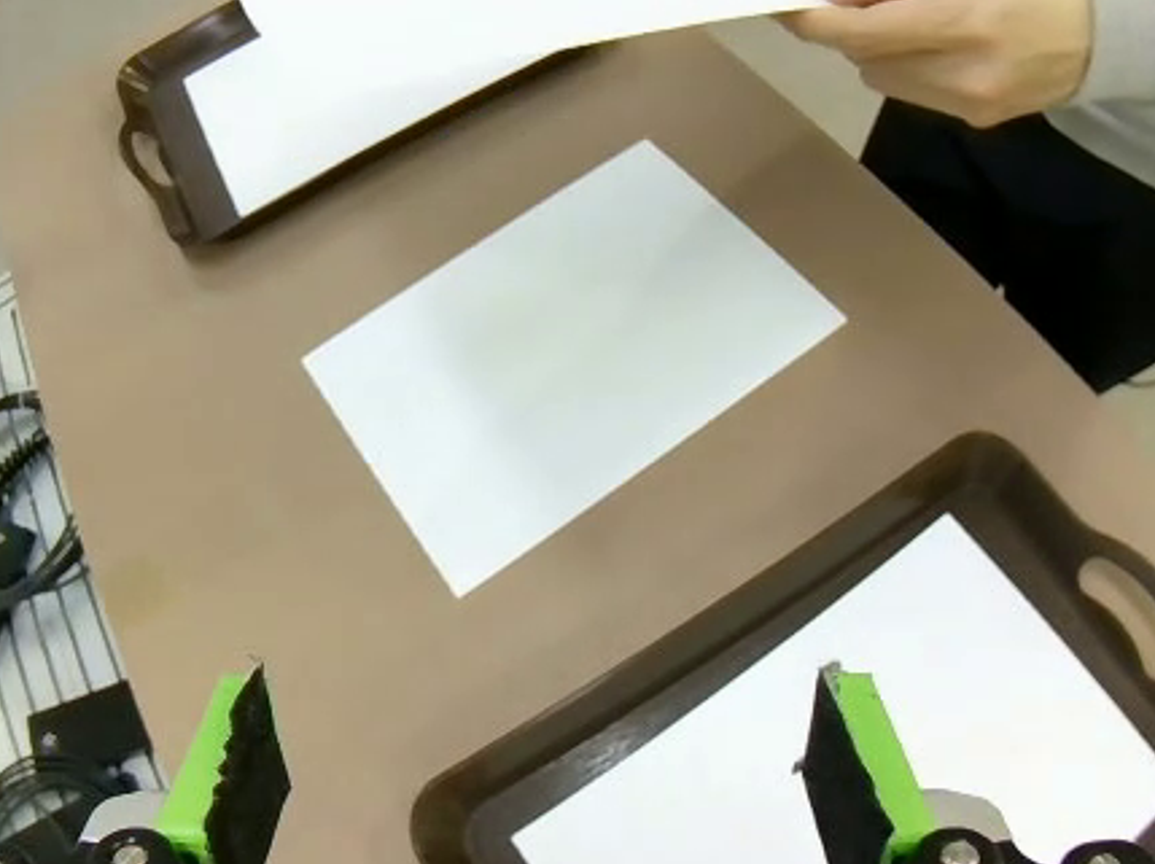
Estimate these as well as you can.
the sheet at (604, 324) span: 29 cm.
